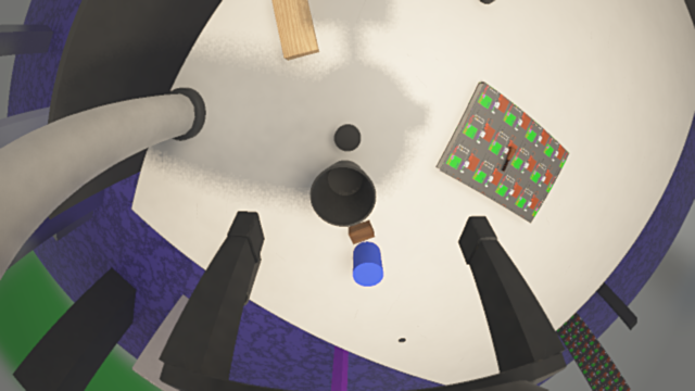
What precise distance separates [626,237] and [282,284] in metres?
0.945

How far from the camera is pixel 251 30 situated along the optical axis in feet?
1.043

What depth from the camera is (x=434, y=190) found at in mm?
401

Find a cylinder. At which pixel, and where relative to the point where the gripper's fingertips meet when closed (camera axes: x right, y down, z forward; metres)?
(367, 264), offset (0.023, 0.090, 0.274)

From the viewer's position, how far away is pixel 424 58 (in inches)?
12.95

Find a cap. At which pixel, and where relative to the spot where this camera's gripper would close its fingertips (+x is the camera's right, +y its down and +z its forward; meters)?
(348, 137), offset (-0.007, -0.096, 0.253)

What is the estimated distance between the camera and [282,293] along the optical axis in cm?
49.0

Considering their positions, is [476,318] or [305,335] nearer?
[476,318]

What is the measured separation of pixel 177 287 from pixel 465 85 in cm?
234.7

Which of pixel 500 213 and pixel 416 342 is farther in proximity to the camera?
pixel 416 342

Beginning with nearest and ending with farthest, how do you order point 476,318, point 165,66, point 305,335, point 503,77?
1. point 503,77
2. point 165,66
3. point 476,318
4. point 305,335

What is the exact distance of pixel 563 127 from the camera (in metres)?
0.349

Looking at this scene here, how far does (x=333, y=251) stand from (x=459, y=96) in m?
0.331

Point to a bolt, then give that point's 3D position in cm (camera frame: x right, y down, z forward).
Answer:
(508, 158), at (25.1, -5.8, 34.6)

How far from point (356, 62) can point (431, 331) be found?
1.877 ft

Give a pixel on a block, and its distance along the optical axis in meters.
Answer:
[361,231], 0.405 meters

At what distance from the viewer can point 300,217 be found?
42.6cm

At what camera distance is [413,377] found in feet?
6.896

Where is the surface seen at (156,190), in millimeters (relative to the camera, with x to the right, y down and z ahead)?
(-378, -10, 417)

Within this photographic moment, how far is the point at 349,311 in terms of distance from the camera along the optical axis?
1.643ft

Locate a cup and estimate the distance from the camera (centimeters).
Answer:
(343, 194), 40.4 centimeters

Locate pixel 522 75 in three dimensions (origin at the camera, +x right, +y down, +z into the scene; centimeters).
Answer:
(28.8, -19.7, 32.5)
